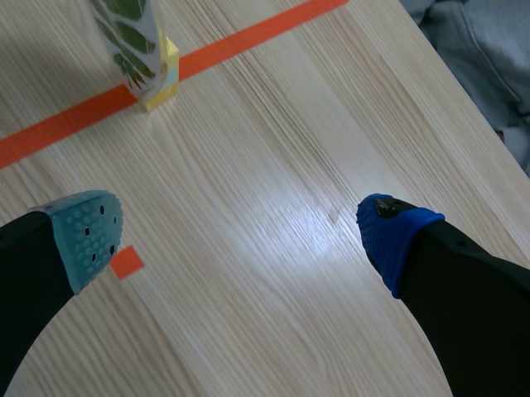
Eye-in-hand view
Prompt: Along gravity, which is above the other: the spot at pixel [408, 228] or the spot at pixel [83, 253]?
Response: the spot at pixel [408, 228]

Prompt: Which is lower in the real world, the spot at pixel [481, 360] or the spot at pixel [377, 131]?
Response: the spot at pixel [377, 131]

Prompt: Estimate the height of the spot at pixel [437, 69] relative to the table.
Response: 0.0 in

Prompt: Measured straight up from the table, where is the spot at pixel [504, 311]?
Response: 8.7 in

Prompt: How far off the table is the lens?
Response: 10.7 in

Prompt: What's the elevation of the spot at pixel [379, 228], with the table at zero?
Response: 7.2 in

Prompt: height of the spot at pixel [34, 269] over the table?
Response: 7.0 in

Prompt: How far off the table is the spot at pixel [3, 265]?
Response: 7.3 in

